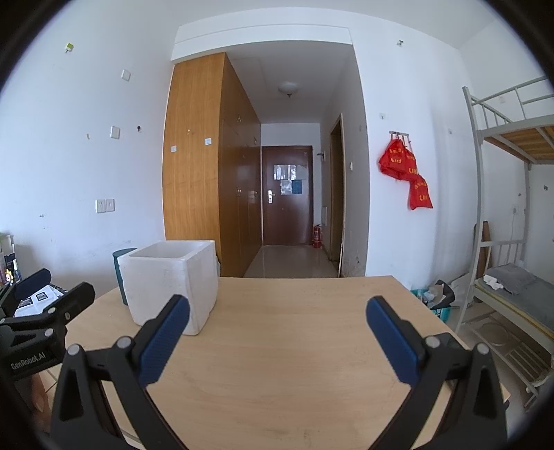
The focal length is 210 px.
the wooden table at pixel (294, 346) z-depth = 0.34 meters.
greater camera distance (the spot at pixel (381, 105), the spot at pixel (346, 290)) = The spot at pixel (381, 105).
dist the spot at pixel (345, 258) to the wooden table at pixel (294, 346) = 2.13 meters.
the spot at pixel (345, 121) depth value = 2.03 meters.
